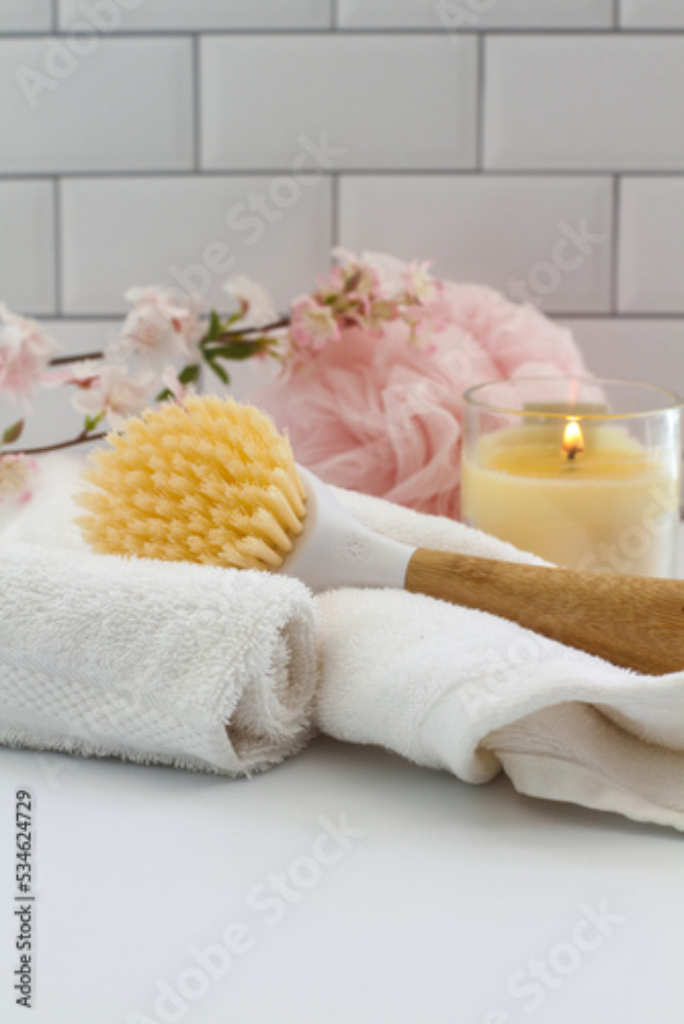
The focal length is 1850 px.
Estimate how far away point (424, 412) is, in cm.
83.7
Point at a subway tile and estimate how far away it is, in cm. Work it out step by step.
Location: (338, 101)
Endpoints: (203, 103), (476, 101)
Size in the image = √((476 − 203)² + (103 − 101)²) = 273 px
True size ≈ 13.5 cm
Distance = focal length × true size ÷ size in the image = 1850 × 13.5 ÷ 273 = 91.5 cm
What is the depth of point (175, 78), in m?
0.922
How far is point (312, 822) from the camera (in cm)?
60.2
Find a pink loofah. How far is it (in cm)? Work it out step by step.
Location: (408, 394)
Endpoints: (297, 451), (551, 324)
Size in the image = √((551 − 297)² + (451 − 324)²) = 284 px
True size ≈ 13.2 cm
Distance = focal length × true size ÷ size in the image = 1850 × 13.2 ÷ 284 = 86.0 cm
